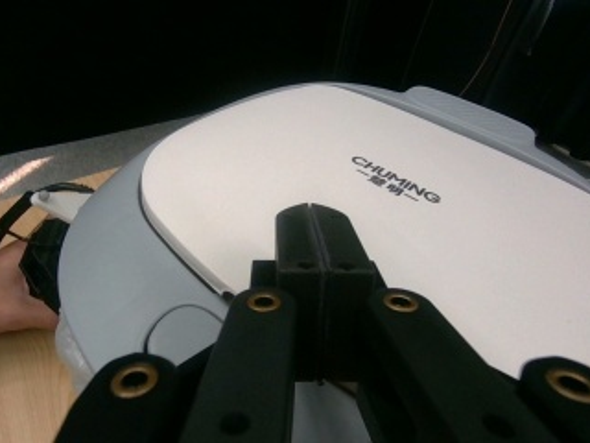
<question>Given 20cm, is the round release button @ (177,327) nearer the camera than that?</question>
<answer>yes</answer>
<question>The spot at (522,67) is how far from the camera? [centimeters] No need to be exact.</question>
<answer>151cm</answer>
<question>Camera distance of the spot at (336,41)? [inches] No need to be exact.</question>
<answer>58in</answer>
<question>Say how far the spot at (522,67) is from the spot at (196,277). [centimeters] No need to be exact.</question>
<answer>173cm</answer>
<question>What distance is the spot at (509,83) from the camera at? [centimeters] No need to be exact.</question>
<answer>154cm</answer>
